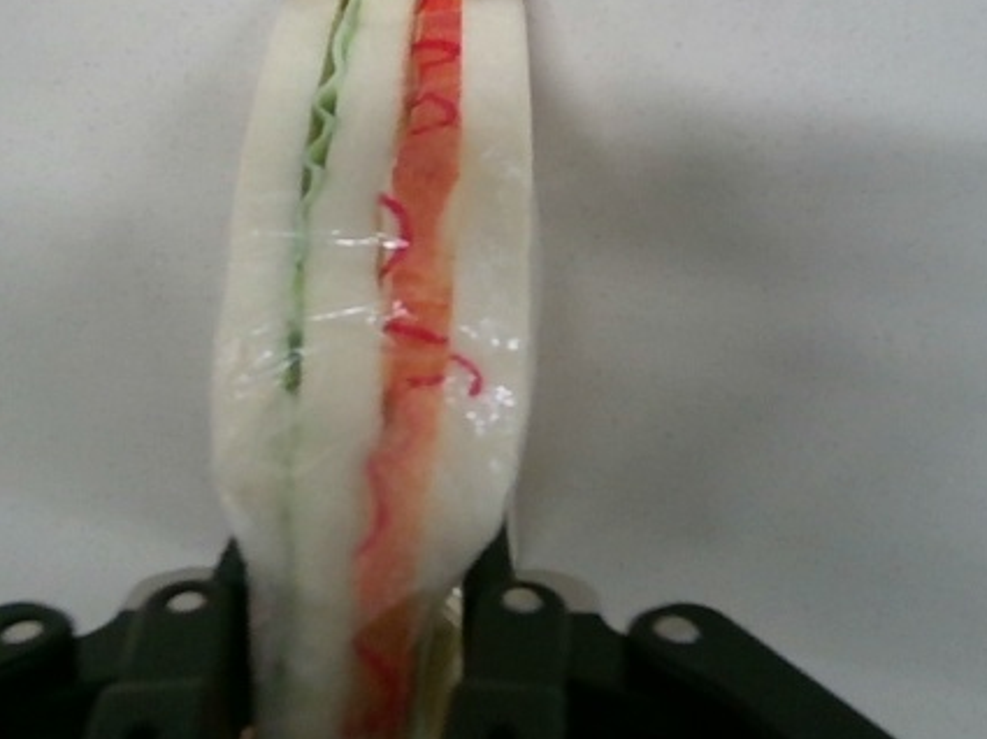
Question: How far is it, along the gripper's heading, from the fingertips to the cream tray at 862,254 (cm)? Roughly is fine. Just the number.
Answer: 3

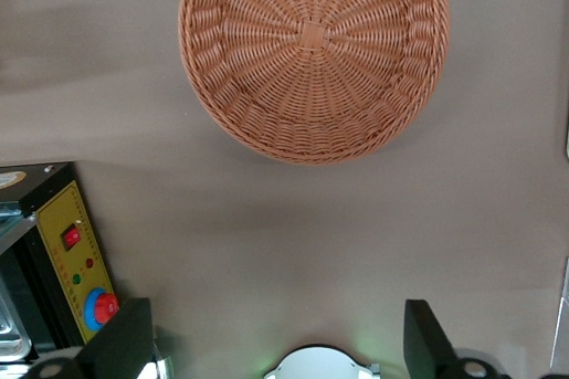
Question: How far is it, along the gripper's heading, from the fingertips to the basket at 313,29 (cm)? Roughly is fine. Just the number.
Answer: 37

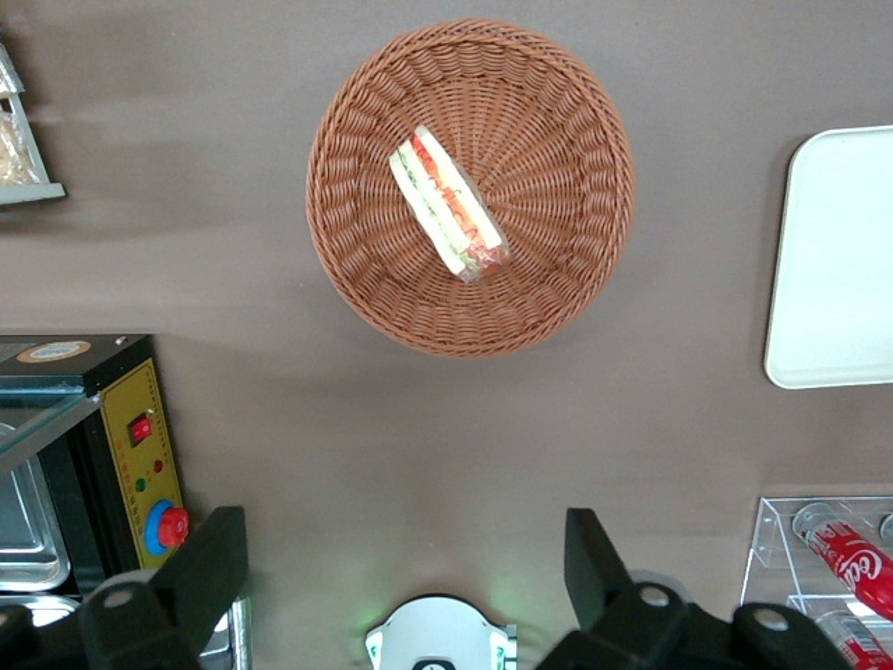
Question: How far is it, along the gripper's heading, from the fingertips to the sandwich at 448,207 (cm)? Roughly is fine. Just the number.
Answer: 30

